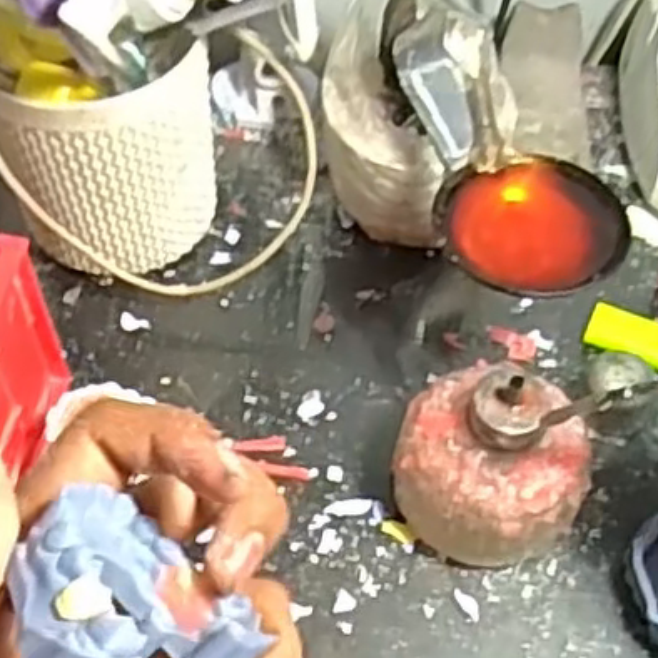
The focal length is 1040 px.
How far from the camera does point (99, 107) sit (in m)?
0.412

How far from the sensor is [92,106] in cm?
41.1

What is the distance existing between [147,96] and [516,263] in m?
0.158

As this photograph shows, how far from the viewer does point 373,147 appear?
461 mm

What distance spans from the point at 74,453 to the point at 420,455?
157mm

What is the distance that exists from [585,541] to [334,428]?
0.116 metres

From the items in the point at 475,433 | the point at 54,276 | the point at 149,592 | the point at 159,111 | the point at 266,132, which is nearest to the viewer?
the point at 149,592

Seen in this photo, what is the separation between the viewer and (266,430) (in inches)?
17.65

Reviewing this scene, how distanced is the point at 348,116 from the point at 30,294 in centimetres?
15.6

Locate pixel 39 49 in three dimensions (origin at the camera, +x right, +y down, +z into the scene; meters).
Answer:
(-0.113, -0.109, 0.430)

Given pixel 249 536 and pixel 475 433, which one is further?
pixel 475 433

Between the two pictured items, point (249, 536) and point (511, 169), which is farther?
point (511, 169)

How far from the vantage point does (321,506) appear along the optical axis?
1.399ft

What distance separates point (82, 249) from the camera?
0.471 m

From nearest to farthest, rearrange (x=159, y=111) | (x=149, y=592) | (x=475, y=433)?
1. (x=149, y=592)
2. (x=475, y=433)
3. (x=159, y=111)

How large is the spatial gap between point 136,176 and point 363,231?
0.118 m

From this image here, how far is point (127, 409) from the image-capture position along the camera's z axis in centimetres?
27.0

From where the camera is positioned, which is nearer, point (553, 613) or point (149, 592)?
point (149, 592)

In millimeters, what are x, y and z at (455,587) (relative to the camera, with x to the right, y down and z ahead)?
(50, 102, 404)

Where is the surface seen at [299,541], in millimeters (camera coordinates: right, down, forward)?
(-12, 86, 417)

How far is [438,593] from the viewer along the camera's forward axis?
0.403 meters

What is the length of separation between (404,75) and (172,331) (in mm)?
153

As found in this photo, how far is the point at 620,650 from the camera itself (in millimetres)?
388
